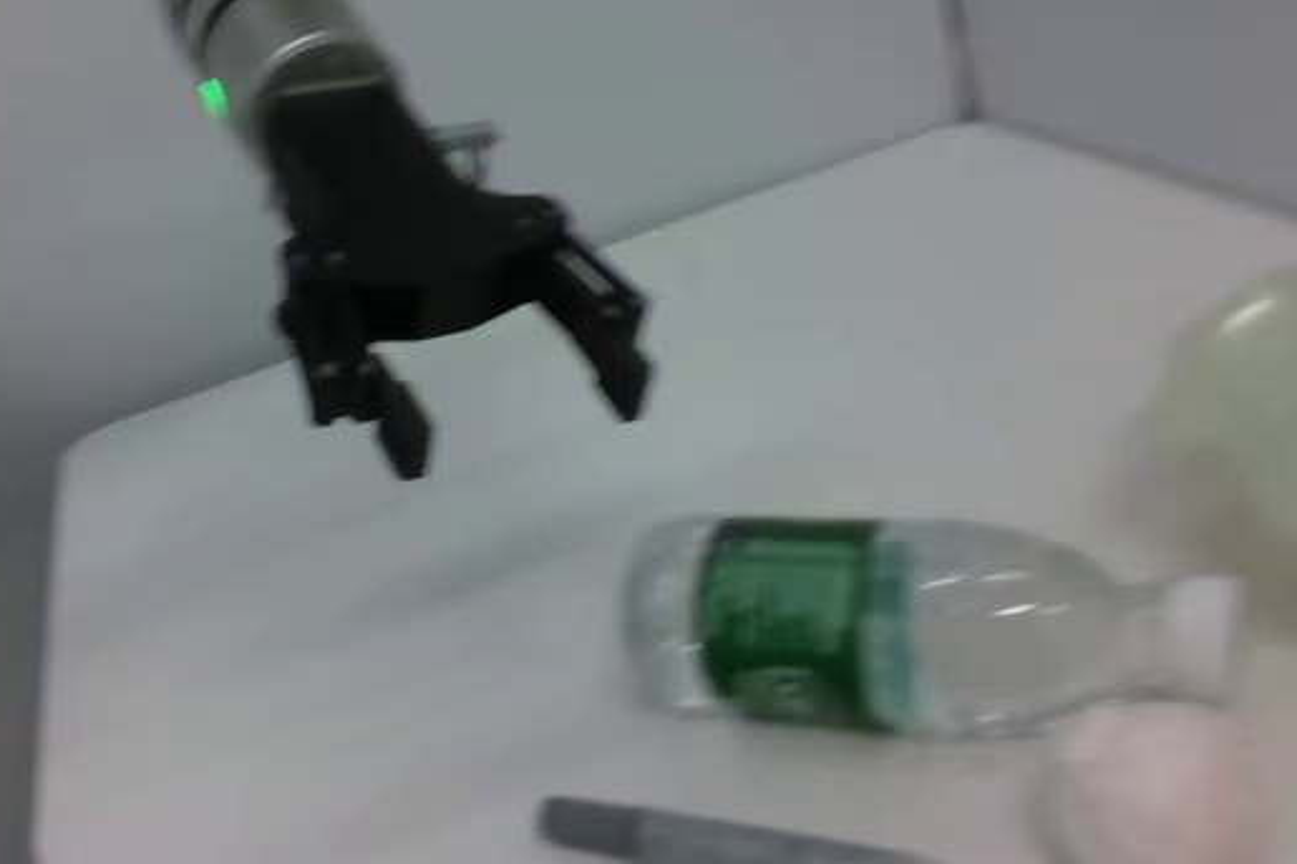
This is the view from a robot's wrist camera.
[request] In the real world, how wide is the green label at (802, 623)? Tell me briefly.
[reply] Probably around 6.1 cm.
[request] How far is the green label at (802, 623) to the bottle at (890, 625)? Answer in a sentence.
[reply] I get 2.5 cm.
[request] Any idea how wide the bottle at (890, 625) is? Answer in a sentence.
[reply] I'd say 6.2 cm.
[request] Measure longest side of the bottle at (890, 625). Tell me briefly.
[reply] Maybe 17.4 cm.
